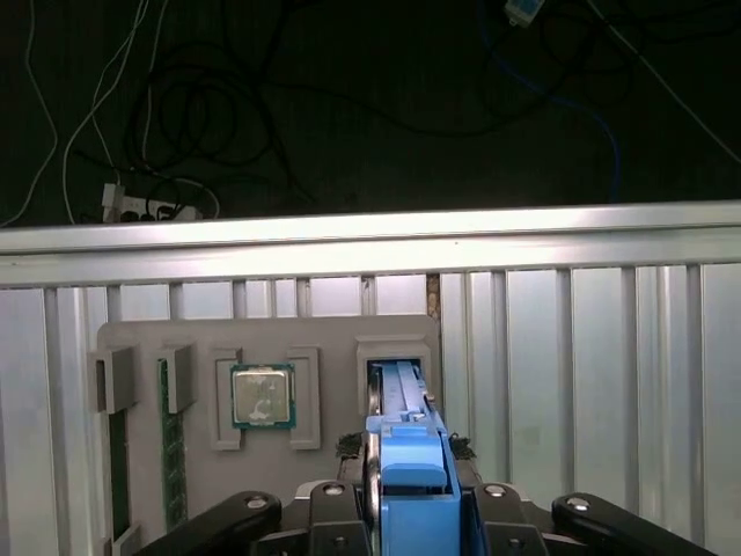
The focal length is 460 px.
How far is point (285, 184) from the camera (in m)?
1.106
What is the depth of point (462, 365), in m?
0.281
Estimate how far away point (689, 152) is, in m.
1.093
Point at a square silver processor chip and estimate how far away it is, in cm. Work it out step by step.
Pixel: (261, 388)
Endpoints: (262, 366), (262, 425)
Size in the image = 425 - 366 = 59 px
Real size ~ 3.4 cm
Depth = focal length * real size / size in the image = 460 * 3.4 / 59 = 26.5 cm
